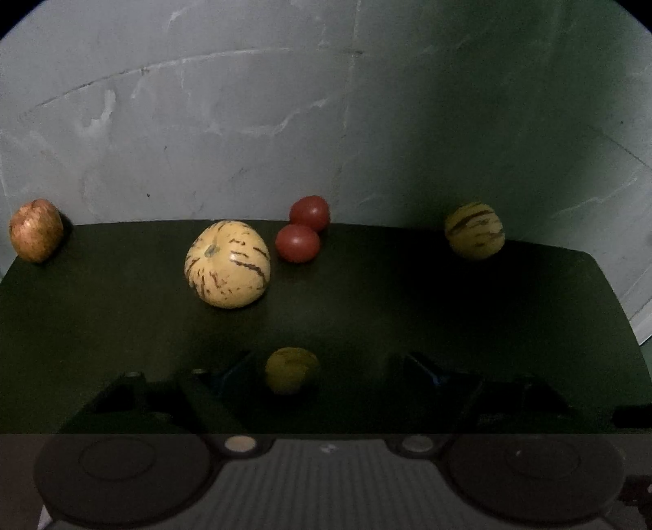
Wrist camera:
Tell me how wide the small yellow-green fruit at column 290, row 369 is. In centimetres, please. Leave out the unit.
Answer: 2.9
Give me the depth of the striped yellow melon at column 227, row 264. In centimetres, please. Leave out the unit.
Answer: 15.9
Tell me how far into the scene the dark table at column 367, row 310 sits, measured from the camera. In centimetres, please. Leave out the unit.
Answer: 20.3
